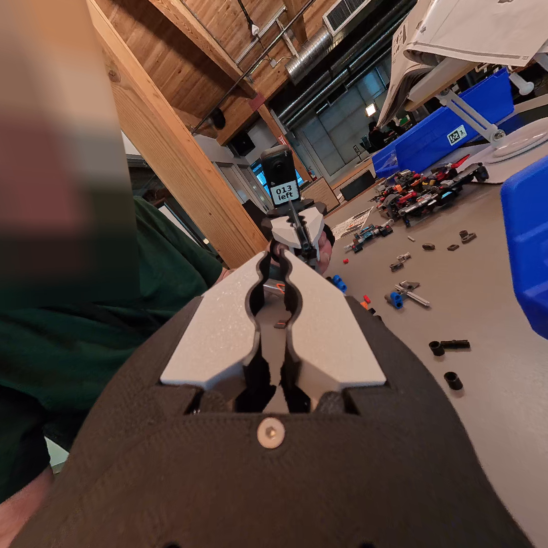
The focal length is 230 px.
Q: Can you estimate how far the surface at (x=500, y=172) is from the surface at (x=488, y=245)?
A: 0.197 m
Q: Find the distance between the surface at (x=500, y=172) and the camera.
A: 0.337 m
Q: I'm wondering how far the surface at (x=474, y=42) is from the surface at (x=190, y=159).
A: 0.896 m
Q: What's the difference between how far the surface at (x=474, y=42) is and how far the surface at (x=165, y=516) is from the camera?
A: 0.213 m
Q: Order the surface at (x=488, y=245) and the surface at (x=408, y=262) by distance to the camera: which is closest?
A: the surface at (x=488, y=245)
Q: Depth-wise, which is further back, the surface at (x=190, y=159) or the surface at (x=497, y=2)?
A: the surface at (x=190, y=159)
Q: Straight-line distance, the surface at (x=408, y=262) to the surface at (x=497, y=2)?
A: 0.279 m
